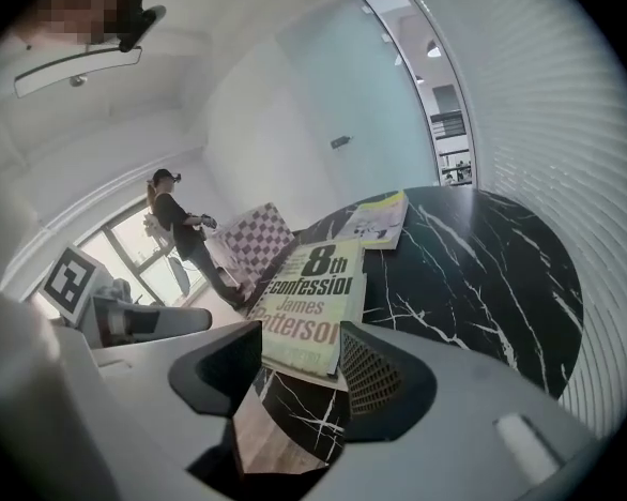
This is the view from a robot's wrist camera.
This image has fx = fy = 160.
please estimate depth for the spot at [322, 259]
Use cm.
about 32.0 cm
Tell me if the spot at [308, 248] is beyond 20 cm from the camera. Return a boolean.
true
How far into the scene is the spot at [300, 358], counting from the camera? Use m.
about 0.170 m
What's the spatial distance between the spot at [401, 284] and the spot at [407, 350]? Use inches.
about 9.6 in
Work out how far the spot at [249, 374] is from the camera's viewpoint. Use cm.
about 8.8 cm
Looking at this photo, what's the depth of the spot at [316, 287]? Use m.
about 0.262 m
